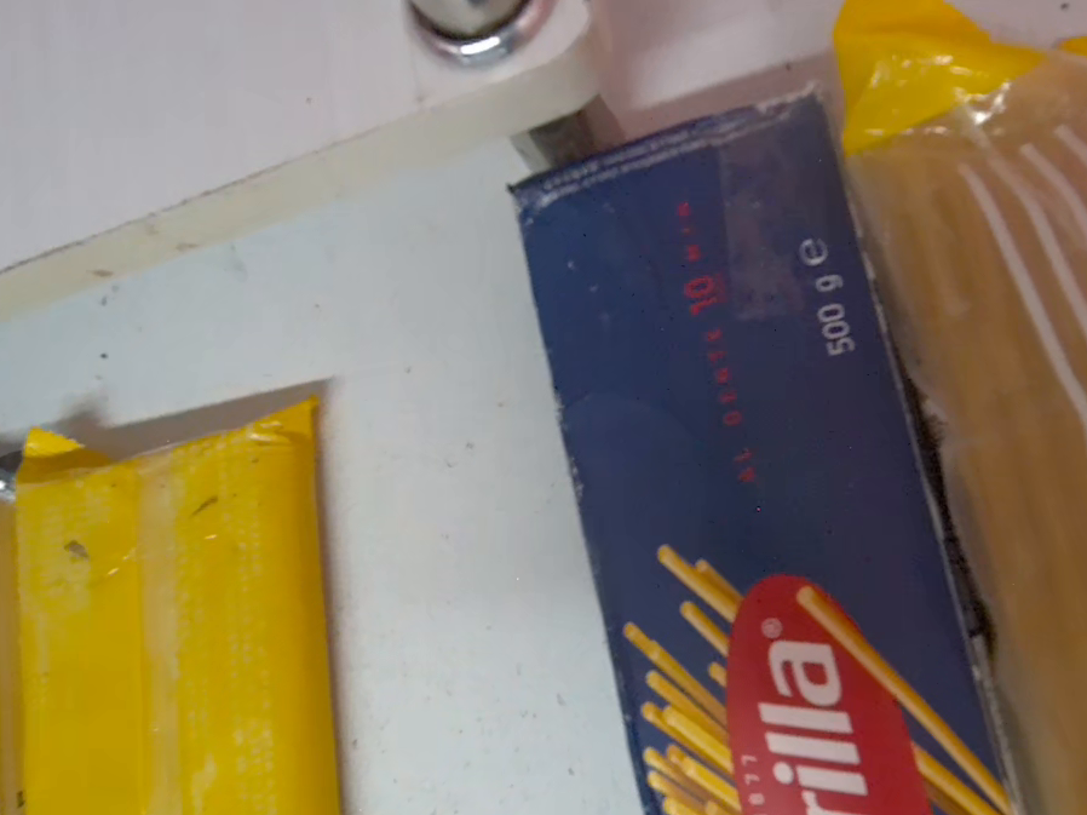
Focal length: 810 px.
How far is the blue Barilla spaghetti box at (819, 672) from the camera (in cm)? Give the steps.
Real size ≈ 6.8 cm
Opposite edges: (626, 722), (967, 635)
Apparent size = sqrt((967 - 626)^2 + (722 - 635)^2) = 352 px
Depth = focal length * real size / apparent size = 810 * 6.8 / 352 = 15.6 cm
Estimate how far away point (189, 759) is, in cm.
20.2
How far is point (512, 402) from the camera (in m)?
0.21
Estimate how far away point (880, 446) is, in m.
0.15
